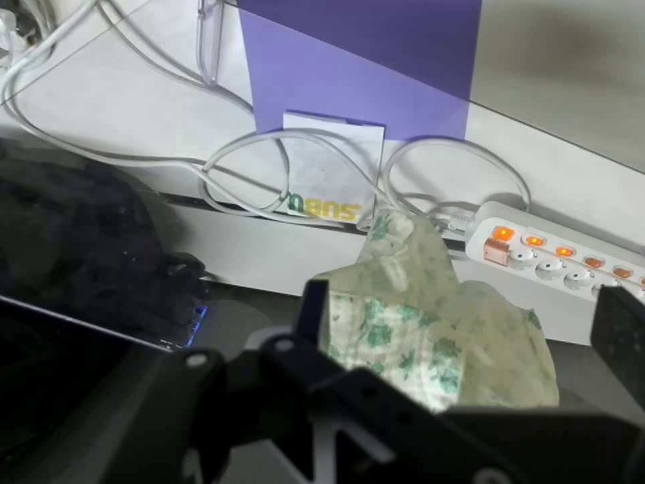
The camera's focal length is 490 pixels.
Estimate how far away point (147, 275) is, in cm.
76.2
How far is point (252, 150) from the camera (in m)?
0.65
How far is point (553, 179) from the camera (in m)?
0.61
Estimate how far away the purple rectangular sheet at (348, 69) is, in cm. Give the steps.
Real size ≈ 25.7 cm
Edges: (249, 69), (472, 69)
Apparent size = 472 - 249 = 223 px
Distance from the camera = focal length × real size / apparent size = 490 × 25.7 / 223 = 56.5 cm
